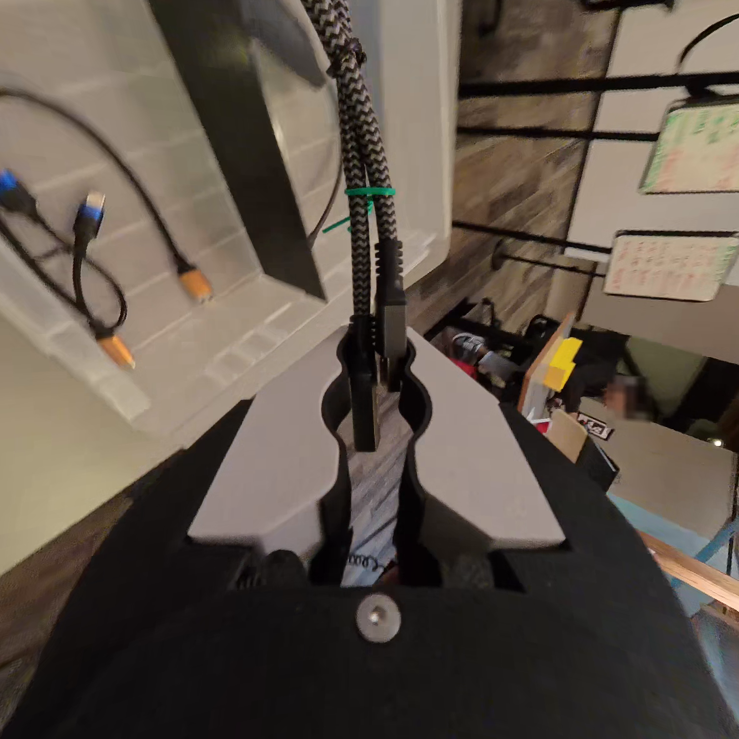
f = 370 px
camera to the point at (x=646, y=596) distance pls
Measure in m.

0.055 metres from the camera.

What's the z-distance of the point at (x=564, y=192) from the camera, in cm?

Approximately 366.3 centimetres.

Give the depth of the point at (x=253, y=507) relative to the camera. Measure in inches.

That's 2.7 inches.

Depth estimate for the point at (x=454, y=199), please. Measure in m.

That's 2.074 metres.

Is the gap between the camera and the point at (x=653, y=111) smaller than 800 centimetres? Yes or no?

Yes

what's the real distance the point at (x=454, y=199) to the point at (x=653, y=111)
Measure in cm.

Approximately 259.7 centimetres.

